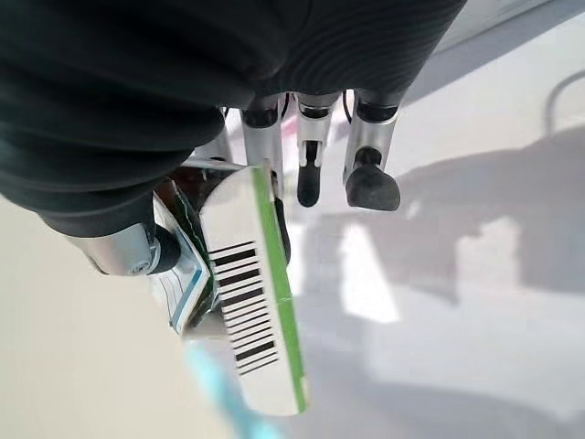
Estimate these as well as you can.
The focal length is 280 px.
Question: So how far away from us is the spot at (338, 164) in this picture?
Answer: 316 millimeters

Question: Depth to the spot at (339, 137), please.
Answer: 317 millimeters

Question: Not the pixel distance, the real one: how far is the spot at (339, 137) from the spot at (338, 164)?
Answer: 30 millimeters

